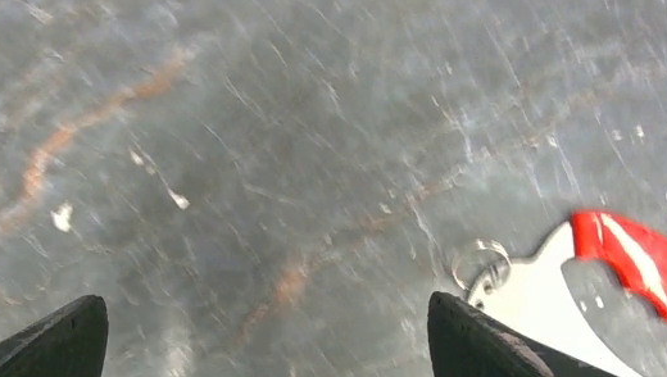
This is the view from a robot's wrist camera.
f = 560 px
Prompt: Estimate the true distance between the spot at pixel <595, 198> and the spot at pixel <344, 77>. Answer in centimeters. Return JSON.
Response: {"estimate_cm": 12.1}

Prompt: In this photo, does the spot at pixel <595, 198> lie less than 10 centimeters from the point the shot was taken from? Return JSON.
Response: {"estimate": false}

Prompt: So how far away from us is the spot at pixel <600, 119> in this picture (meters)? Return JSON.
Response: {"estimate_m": 0.259}

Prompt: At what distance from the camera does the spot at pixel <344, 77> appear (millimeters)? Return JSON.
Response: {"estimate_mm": 240}

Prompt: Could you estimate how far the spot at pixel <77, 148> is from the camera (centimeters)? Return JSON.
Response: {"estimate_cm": 21.7}

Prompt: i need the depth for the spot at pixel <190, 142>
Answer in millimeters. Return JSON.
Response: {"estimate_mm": 225}

